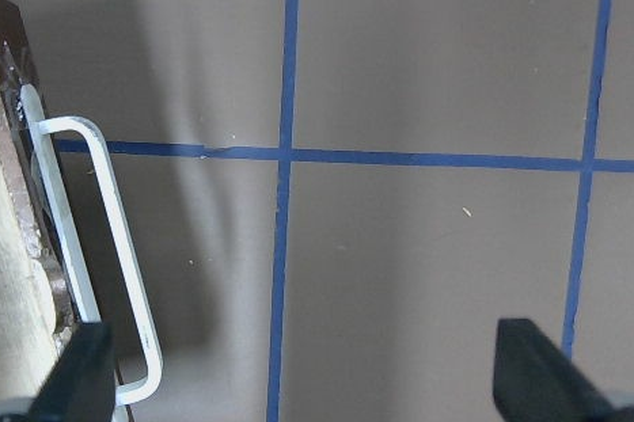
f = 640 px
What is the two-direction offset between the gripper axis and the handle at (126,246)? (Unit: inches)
4 left / 2 down

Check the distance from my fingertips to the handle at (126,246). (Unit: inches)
10

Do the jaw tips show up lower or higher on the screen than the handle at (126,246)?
lower

